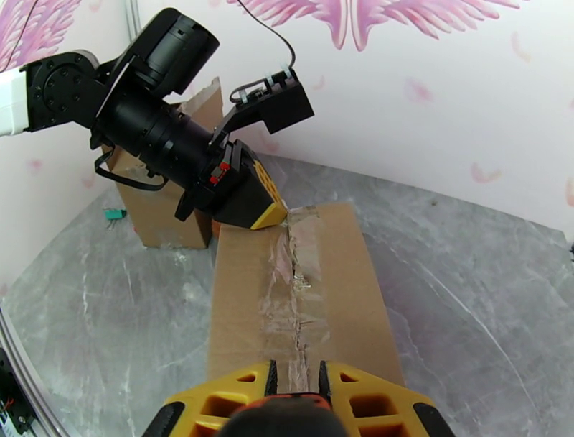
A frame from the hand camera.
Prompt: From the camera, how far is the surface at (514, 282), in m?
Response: Approximately 0.387 m.

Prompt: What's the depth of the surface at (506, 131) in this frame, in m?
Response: Approximately 0.430 m.

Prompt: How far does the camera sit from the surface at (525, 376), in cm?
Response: Approximately 26.6 cm.

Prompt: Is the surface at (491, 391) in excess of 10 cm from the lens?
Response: Yes.

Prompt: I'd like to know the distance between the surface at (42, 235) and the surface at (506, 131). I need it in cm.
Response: Approximately 101.9 cm.

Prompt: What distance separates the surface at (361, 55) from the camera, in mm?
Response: Approximately 482 mm.

